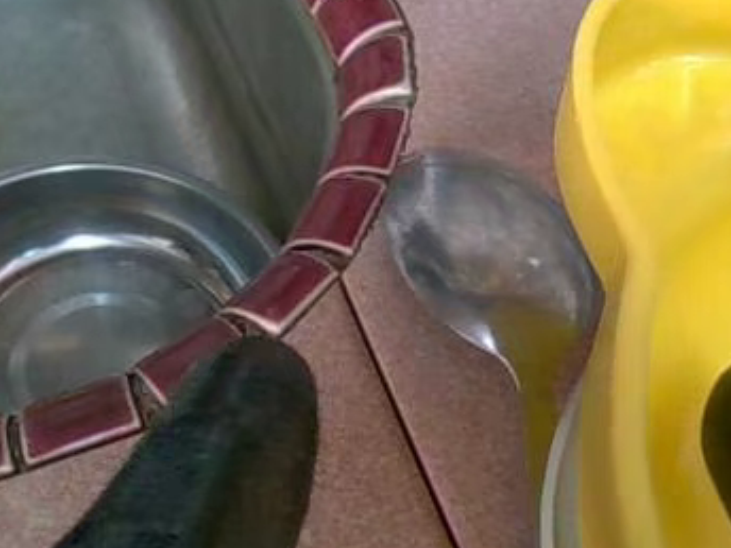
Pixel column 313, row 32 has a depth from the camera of 21.5 centimetres.
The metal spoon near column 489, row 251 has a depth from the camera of 16.6 centimetres.
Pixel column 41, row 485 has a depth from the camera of 14.0 centimetres.
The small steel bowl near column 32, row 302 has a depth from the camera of 32.2 centimetres.
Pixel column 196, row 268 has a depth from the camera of 32.6 centimetres.
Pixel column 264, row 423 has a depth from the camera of 8.8 centimetres.
